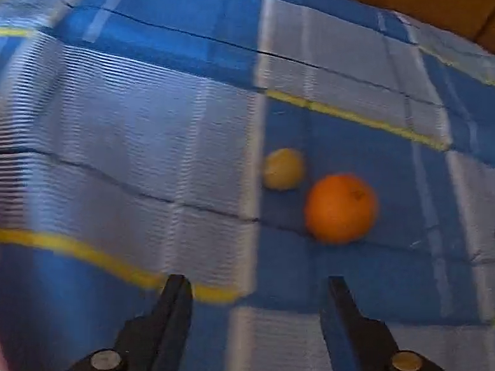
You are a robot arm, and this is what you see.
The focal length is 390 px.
the small yellow-green round fruit seen at (283, 165) width, estimated: 0.024m
distance from camera to the small yellow-green round fruit seen at (283, 165): 0.228m
